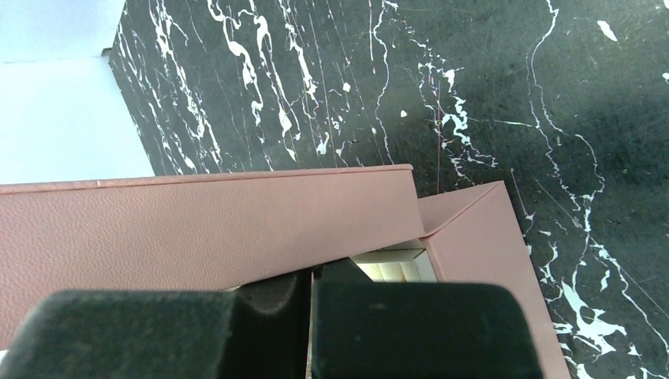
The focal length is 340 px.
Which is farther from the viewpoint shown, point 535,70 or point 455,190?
point 455,190

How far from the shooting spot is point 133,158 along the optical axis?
25.08 inches

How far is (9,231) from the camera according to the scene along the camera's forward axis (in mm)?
63

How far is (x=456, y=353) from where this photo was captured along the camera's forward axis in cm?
3.0

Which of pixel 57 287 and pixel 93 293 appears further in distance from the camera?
pixel 57 287

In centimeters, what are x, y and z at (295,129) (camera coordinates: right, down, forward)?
(-3.4, -5.4, 29.0)

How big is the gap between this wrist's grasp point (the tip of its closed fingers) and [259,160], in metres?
0.215

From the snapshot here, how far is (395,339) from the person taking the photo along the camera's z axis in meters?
0.031

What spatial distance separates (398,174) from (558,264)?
11.1 cm

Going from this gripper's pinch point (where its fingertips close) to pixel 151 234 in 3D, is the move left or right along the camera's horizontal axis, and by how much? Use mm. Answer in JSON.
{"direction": "left", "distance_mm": 33}

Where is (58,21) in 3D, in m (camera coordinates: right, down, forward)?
(-0.398, -0.246, 0.487)

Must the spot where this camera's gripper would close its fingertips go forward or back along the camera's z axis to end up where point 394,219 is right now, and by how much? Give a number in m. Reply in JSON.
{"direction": "back", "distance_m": 0.026}

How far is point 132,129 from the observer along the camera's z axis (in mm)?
623

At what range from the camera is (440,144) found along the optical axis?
0.200 meters

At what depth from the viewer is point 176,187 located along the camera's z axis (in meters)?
0.081

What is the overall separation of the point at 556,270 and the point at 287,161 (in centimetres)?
22.0

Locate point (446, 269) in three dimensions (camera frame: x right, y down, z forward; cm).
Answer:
(4.4, 3.0, 13.5)

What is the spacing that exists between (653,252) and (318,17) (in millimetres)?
226

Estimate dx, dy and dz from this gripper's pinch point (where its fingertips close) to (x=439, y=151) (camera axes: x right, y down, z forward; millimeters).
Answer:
(70, -42, 53)

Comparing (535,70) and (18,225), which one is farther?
(535,70)

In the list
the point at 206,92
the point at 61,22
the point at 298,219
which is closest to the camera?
the point at 298,219

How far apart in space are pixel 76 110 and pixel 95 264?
0.689 metres

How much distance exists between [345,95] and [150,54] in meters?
0.357

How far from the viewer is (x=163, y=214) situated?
0.258ft

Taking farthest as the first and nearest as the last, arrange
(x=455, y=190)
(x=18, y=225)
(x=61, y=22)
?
(x=61, y=22) > (x=455, y=190) > (x=18, y=225)

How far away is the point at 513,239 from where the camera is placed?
17.5 centimetres

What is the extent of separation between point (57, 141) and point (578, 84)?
0.721 metres
